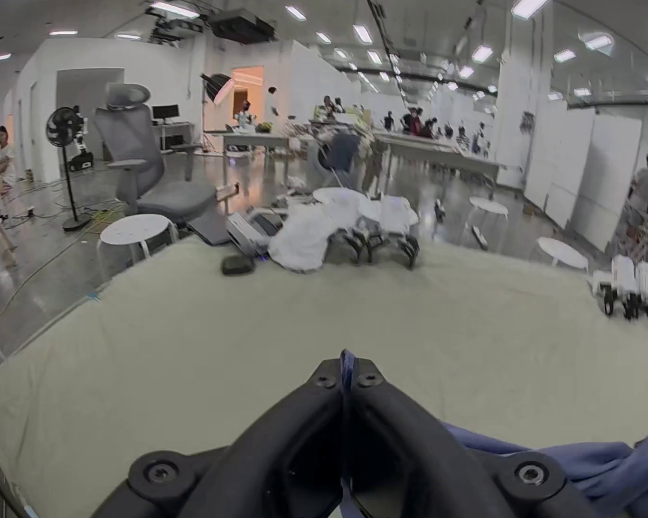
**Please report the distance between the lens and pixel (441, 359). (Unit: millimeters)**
Roughly 454 millimeters.

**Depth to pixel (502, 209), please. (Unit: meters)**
Close to 1.614 meters.

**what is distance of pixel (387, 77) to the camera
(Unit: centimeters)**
591.9 centimeters from the camera.

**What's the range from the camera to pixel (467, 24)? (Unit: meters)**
It's roughly 4.355 meters from the lens.

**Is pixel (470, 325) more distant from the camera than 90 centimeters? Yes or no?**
No

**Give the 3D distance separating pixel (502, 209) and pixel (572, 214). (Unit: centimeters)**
Just about 223.1 centimeters.

